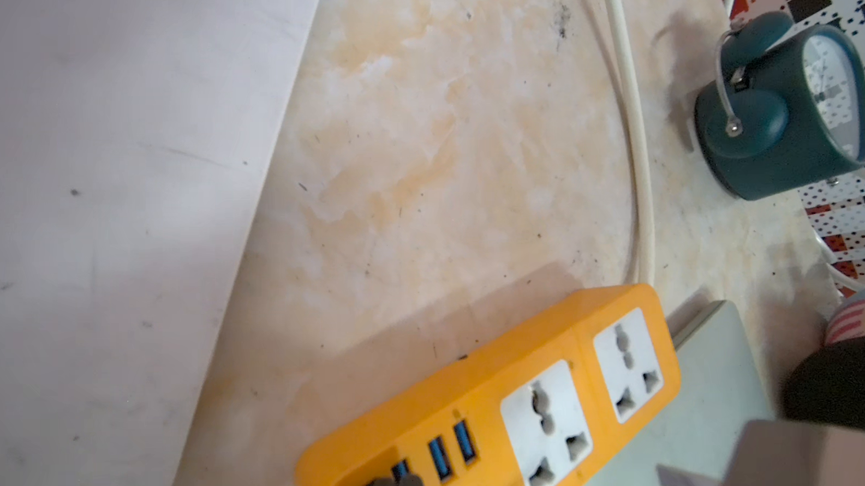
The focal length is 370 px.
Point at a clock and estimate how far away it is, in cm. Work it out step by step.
Pixel: (784, 107)
Edges: (756, 18), (804, 184)
Apparent size = √((804 − 756)² + (184 − 18)²) = 173 px
Physical size ≈ 9.8 cm
Depth = focal length × physical size / apparent size = 370 × 9.8 / 173 = 21.0 cm
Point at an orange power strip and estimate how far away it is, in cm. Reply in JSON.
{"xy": [504, 432], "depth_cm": 11.7}
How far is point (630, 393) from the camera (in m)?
0.146
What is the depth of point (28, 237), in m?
0.084
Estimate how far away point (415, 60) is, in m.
0.154
